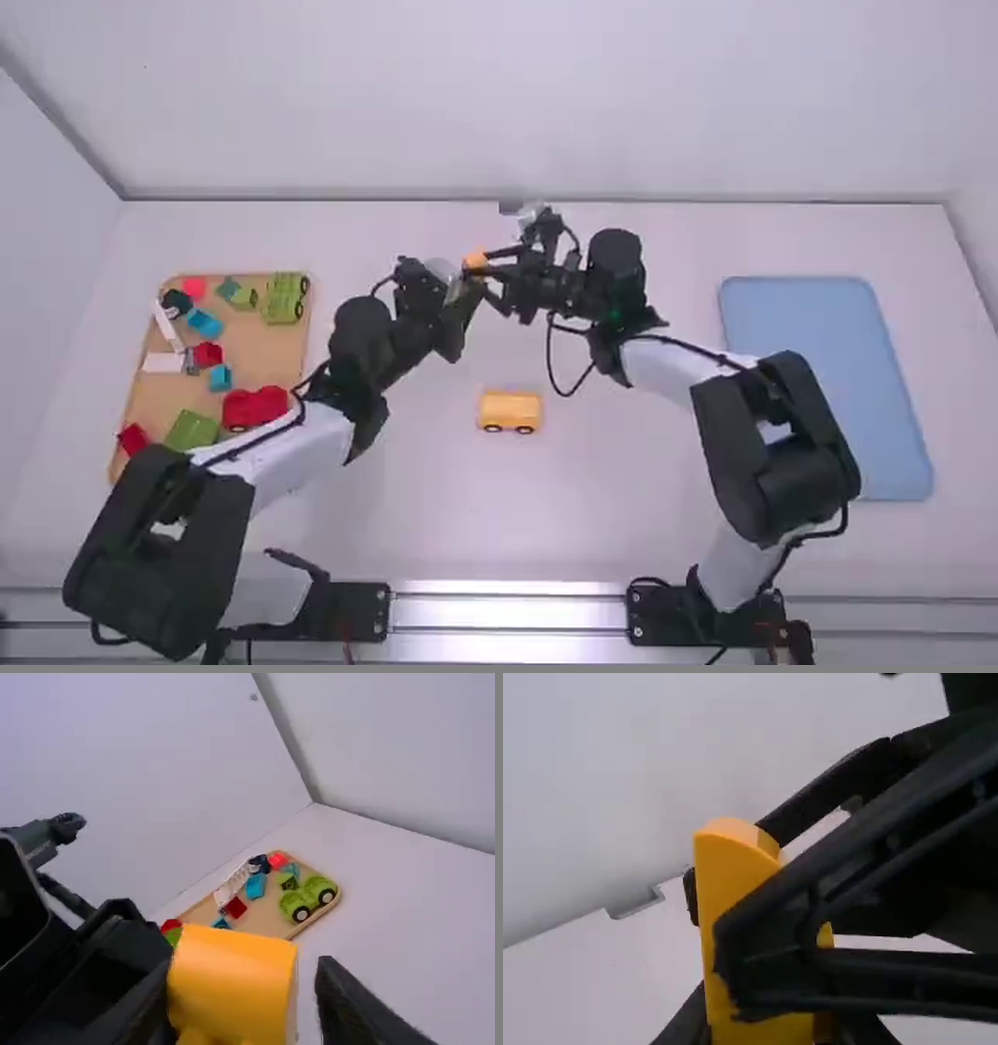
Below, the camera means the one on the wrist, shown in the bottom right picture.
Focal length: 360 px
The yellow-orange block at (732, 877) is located 4.5 cm from the end effector's fingertips.
